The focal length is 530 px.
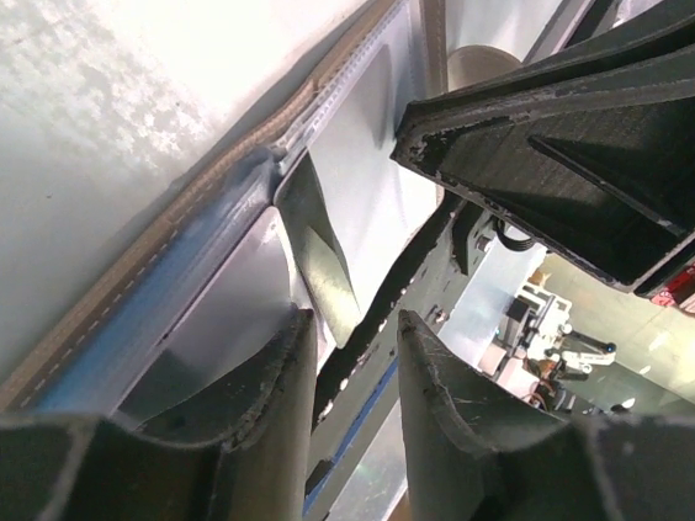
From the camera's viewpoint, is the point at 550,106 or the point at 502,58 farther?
the point at 502,58

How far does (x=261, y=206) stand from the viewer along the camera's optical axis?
0.372 feet

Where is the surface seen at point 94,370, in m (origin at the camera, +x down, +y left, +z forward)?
(0.019, 0.044, 0.092)

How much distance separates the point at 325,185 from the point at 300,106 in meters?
0.026

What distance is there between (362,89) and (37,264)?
8.5cm

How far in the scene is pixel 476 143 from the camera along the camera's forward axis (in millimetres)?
146

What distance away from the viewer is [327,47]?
12.0 centimetres

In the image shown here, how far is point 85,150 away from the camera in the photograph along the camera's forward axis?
0.081 m

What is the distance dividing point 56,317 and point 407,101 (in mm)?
112

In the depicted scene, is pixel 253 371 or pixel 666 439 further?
pixel 253 371

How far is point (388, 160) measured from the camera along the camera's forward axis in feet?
0.549

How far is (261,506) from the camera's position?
6.8cm

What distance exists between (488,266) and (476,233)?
0.147m

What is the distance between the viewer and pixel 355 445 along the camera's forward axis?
0.316 meters

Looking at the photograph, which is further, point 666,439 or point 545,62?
point 545,62

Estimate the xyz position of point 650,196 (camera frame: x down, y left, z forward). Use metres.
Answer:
(-0.018, -0.086, 0.147)

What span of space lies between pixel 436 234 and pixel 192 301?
0.590 ft

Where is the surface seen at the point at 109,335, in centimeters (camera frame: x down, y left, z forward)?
(1.3, 4.2, 9.4)

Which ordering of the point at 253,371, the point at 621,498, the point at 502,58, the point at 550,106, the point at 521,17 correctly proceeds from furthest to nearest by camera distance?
the point at 521,17 > the point at 502,58 > the point at 550,106 > the point at 253,371 > the point at 621,498

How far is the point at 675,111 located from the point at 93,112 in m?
0.135

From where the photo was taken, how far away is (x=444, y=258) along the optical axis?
292mm

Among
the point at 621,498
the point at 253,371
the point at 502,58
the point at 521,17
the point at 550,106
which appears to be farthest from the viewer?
the point at 521,17

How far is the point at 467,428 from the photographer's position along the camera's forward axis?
0.067m
